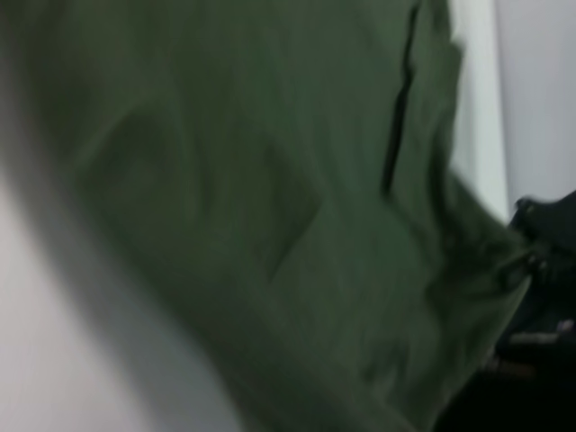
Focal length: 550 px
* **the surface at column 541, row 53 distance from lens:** 0.81 meters
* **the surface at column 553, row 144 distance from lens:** 0.83 meters
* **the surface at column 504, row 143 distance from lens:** 0.85 meters
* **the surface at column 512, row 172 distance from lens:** 0.87 meters
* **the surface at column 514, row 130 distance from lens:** 0.85 meters
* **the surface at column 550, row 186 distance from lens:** 0.85 meters
